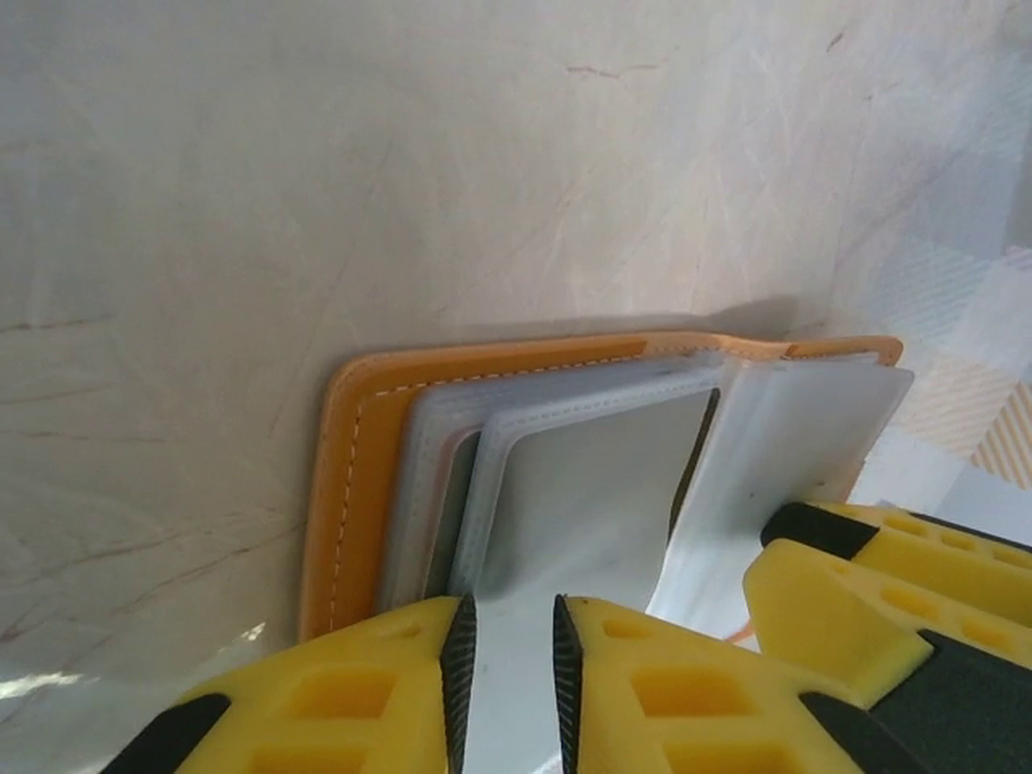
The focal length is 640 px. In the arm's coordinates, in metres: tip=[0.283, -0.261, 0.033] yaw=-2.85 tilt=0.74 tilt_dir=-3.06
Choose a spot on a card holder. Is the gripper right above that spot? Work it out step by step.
Card holder: at (371, 394)
Spot straight below the gripper: (488, 606)
Offset right in the image ≈ -0.010 m
Offset up in the image ≈ 0.040 m
Image right, in the arm's axes = (cos(yaw), sin(yaw)) = (cos(-2.85), sin(-2.85)) = (-0.958, -0.287)
Image up, in the arm's axes = (-sin(yaw), cos(yaw)) = (0.287, -0.958)
Move = offset right × image right + offset up × image up = -0.010 × (-0.958, -0.287) + 0.040 × (0.287, -0.958) = (0.021, -0.035) m
New position = tip + move = (0.283, -0.261) + (0.021, -0.035) = (0.304, -0.296) m
Distance to move = √(0.021² + (-0.035)²) = 0.041 m
Lined up (within 0.02 m)? 0.041 ≥ 0.02, so no
